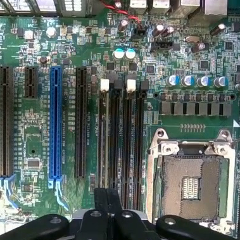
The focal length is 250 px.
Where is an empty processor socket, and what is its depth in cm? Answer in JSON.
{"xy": [193, 183], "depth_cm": 21.3}
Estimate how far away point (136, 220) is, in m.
0.103
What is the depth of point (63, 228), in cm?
9.7
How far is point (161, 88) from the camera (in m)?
0.210
